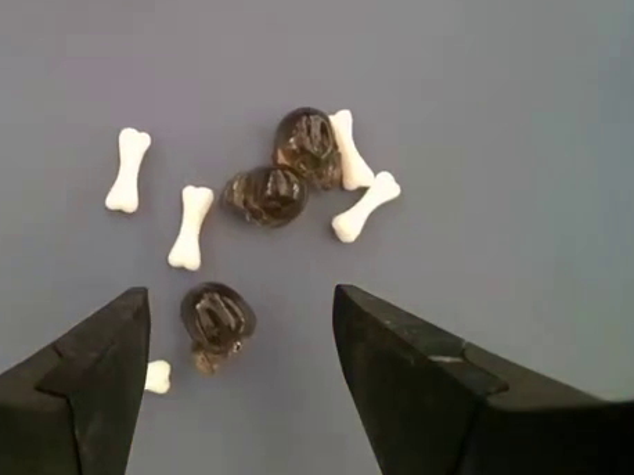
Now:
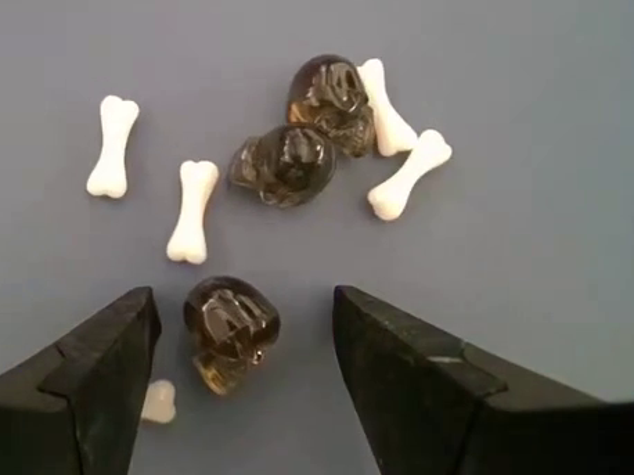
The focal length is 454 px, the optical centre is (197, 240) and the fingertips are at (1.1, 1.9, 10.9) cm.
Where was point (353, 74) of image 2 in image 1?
[327, 125]
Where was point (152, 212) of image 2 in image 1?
[157, 225]
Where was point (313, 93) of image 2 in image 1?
[295, 140]
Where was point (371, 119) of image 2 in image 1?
[339, 162]
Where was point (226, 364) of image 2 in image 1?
[212, 351]
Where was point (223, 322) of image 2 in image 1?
[211, 319]
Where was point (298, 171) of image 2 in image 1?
[277, 203]
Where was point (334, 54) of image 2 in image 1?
[312, 107]
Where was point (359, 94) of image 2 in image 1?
[330, 143]
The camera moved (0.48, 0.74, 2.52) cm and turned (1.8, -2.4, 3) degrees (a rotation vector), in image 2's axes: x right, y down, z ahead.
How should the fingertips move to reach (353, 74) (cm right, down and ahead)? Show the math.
In image 1: (327, 125)
Lens distortion: small
Without the rotation = (327, 125) rotated by (-1.8, 2.4, -3) degrees = (341, 132)
Disparity in y = 132 - 74 = 58 px
Pixels from centre = 132 - 240 = -108 px
Depth = (focal length * move down - pixels from centre * move ahead) / disparity = (454 * 0.74 - (-108) * 2.52) / 58 = (335.96 - (-272.16)) / 58 = 608.12 / 58 = 10.5 cm
Right of the camera = (x - centre x) * depth / focal length = (353 - 197) * 10.5 / 454 = 3.6 cm
Down from the camera = (y - centre y) * depth / focal length = (74 - 240) * 10.5 / 454 = -3.8 cm
Offset = (right, down, depth) - fingertips = (3.6, -3.8, 10.5) - (1.1, 1.9, 10.9) = (2.5, -5.7, -0.4) cm
Between the fingers? no
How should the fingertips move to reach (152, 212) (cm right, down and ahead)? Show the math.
In image 1: (157, 225)
Lens distortion: small
Without the rotation = (157, 225) rotated by (-1.8, 2.4, -3) degrees = (176, 241)
Disparity in y = 241 - 212 = 29 px
Pixels from centre = 241 - 240 = 1 px
Depth = (focal length * move down - pixels from centre * move ahead) / disparity = (454 * 0.74 - 1 * 2.52) / 29 = (335.96 - 2.52) / 29 = 333.44 / 29 = 11.5 cm
Right of the camera = (x - centre x) * depth / focal length = (152 - 197) * 11.5 / 454 = -1.1 cm
Down from the camera = (y - centre y) * depth / focal length = (212 - 240) * 11.5 / 454 = -0.7 cm
Offset = (right, down, depth) - fingertips = (-1.1, -0.7, 11.5) - (1.1, 1.9, 10.9) = (-2.2, -2.6, 0.6) cm
Between the fingers? no
